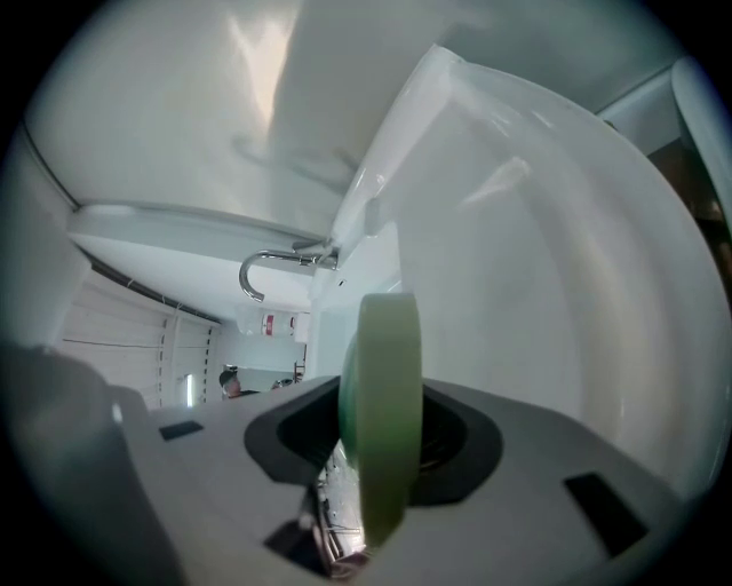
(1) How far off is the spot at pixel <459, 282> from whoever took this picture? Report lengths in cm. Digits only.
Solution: 13.5
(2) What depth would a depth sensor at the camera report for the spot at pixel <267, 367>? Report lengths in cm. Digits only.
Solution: 294.6
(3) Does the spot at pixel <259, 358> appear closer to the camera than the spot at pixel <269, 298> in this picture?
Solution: no
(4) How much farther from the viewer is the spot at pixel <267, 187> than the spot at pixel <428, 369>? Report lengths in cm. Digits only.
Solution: 31.3
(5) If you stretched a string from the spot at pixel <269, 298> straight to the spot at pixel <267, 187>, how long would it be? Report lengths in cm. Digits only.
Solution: 91.2
